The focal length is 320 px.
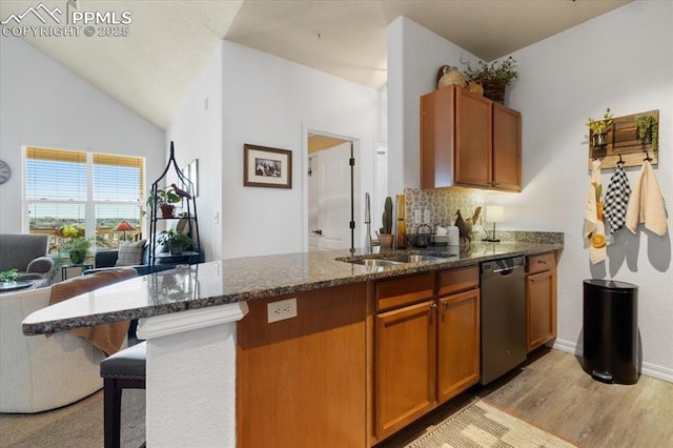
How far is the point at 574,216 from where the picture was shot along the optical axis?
281 cm

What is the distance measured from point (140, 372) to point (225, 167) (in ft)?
6.72

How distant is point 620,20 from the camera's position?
2564 mm

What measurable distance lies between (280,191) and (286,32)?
4.82 ft

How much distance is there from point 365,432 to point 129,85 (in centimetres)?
567

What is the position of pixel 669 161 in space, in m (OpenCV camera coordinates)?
(2.43, -0.46, 2.33)

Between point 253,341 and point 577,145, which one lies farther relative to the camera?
point 577,145

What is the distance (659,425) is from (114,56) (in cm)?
639

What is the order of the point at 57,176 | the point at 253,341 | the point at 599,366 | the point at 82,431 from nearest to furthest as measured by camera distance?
the point at 253,341 → the point at 82,431 → the point at 599,366 → the point at 57,176

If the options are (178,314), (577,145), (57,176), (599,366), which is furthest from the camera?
(57,176)

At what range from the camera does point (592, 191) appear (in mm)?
2594

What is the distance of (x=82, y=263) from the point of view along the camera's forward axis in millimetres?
4672

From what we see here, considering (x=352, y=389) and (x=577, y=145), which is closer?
(x=352, y=389)

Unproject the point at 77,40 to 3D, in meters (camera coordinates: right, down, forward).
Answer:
(-3.47, -2.45, 4.27)

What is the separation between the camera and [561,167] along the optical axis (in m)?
2.90

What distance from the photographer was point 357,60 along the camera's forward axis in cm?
336

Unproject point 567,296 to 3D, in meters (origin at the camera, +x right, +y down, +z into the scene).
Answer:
(2.07, 0.65, 2.87)

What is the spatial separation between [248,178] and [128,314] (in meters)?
2.37

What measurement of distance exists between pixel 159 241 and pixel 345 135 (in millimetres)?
2552

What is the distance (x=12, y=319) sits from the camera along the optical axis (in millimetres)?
1886

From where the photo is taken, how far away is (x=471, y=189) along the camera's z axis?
9.76 feet

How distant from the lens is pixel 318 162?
174 inches

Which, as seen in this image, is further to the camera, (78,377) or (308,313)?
(78,377)
